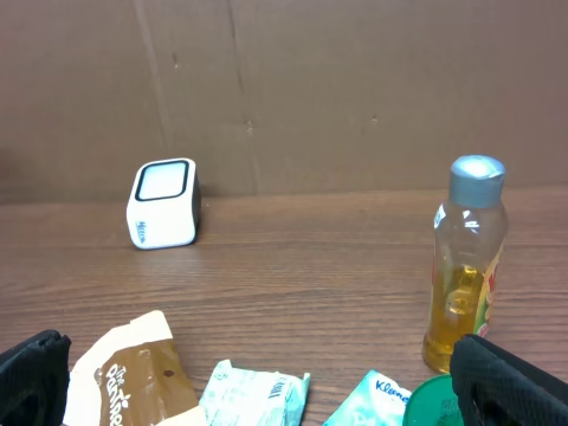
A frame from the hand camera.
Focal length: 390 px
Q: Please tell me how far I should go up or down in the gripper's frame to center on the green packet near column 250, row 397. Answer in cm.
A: It's 16.2 centimetres down.
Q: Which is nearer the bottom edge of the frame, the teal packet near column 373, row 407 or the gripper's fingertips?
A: The teal packet near column 373, row 407 is closer to the bottom edge than the gripper's fingertips.
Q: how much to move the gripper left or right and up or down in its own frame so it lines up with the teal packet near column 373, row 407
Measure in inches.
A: Move 2.6 inches right and 5.8 inches down.
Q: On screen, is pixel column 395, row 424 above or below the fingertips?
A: In the photo, pixel column 395, row 424 is below the fingertips.
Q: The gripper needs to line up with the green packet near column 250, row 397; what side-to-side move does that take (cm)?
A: It comes to 1.4 centimetres left.
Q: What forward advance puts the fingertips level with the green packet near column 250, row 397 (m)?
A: 0.121 metres forward.
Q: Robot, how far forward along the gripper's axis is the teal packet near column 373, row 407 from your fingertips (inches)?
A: Approximately 3.9 inches.
